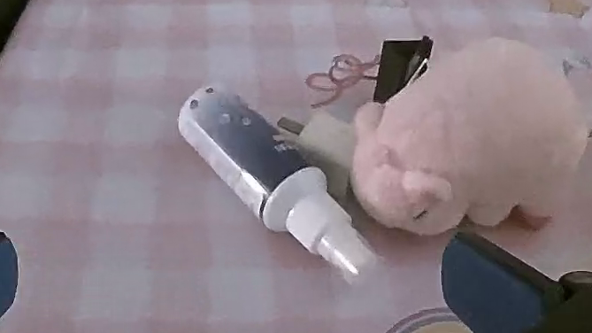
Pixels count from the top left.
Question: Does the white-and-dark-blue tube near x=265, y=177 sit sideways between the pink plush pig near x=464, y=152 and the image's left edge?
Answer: yes

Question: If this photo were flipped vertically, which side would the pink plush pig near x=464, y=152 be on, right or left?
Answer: right

